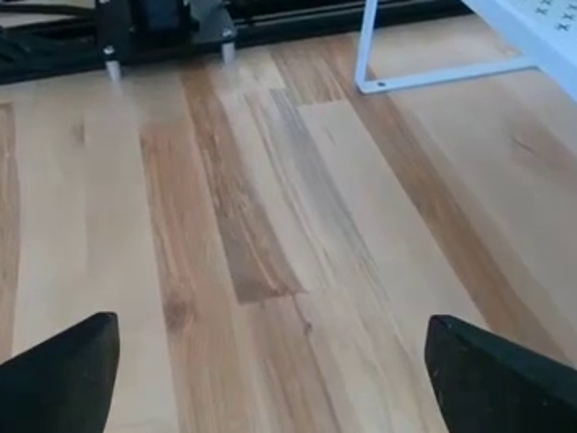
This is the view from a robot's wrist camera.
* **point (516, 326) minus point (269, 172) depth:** -8 centimeters
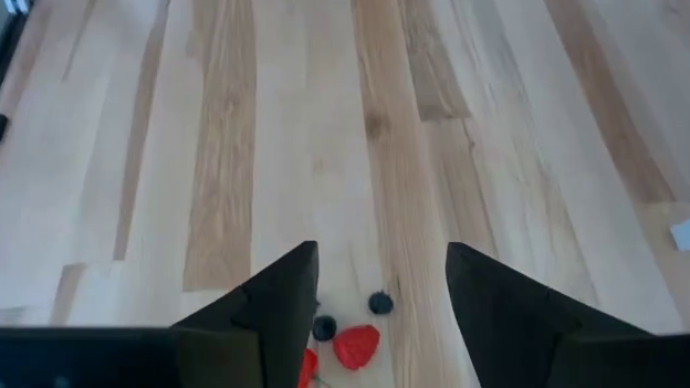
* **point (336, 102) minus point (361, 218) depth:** 4 centimeters
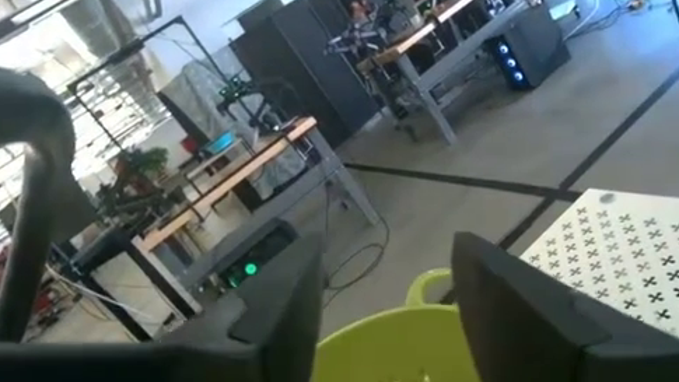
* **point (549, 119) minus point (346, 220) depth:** -78 centimeters
